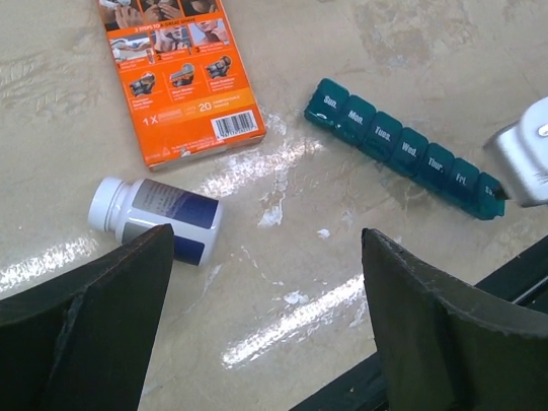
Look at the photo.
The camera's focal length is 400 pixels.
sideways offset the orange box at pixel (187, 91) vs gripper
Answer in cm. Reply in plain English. To line the gripper up with the orange box, it needs to move 7.1 cm left.
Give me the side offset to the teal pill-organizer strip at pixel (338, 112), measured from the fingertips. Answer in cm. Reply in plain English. Laterally, the teal pill-organizer strip at pixel (338, 112) lies away from the gripper tips by 5.4 cm right.
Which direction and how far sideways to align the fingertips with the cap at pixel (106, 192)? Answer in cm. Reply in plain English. Compared with the fingertips, the cap at pixel (106, 192) sits off to the side by 11.5 cm left.
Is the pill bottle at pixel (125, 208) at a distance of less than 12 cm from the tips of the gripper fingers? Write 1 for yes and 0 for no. 0
